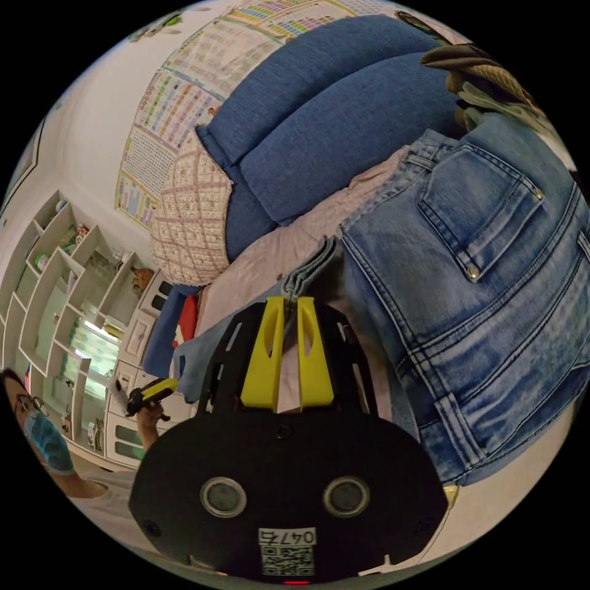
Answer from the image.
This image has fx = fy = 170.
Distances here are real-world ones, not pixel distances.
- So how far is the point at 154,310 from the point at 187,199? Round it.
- Roughly 1.25m in a straight line.
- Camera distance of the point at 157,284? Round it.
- Its depth is about 1.43m.
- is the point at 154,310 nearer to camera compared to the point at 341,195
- no
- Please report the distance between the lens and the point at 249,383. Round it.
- The depth is 0.07m.
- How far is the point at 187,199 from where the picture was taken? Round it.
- About 0.62m.
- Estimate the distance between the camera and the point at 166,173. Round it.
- 0.82m.
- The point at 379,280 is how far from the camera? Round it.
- I'd say 0.18m.
